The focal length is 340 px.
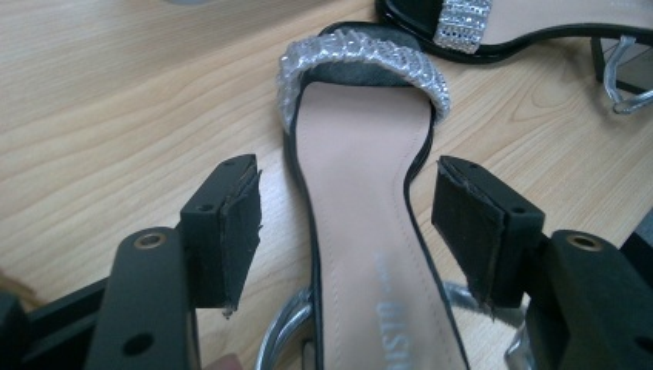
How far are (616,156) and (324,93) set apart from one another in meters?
0.214

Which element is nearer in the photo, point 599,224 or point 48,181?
point 48,181

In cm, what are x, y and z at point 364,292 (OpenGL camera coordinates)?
(1.4, -3.8, -12.0)

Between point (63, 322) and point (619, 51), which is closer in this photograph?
point (63, 322)

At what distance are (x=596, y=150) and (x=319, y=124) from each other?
0.202 meters

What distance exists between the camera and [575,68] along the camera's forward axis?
0.268 m

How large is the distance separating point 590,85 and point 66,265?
0.361 metres

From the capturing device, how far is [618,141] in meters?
0.242

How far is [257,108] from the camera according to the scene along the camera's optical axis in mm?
195

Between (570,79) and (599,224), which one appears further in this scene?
(570,79)

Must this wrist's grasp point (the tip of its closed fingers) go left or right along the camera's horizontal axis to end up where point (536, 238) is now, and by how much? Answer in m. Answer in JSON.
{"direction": "right", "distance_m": 0.036}

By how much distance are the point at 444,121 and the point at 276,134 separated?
0.110 m

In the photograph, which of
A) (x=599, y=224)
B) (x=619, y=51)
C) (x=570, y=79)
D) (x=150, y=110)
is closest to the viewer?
(x=150, y=110)

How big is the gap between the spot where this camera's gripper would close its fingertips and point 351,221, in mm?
33

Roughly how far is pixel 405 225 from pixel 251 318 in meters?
0.080

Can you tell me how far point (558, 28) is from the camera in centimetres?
23.6

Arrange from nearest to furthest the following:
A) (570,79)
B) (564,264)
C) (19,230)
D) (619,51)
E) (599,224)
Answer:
(564,264) → (19,230) → (599,224) → (619,51) → (570,79)

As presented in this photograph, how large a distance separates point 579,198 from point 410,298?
16.5 cm

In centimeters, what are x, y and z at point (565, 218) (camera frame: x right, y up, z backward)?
(14.8, -2.0, -20.4)

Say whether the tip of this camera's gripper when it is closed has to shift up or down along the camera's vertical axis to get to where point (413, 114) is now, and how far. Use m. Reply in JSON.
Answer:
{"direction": "up", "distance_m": 0.043}

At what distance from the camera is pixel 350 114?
188mm

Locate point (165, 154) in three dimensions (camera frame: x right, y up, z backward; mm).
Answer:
(-83, 16, -173)

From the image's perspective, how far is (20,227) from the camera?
147mm

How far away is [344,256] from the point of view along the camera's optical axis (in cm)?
12.8

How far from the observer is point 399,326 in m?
0.113

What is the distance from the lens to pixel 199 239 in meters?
0.074

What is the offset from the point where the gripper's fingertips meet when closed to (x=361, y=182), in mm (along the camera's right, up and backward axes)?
(7, 3, -49)
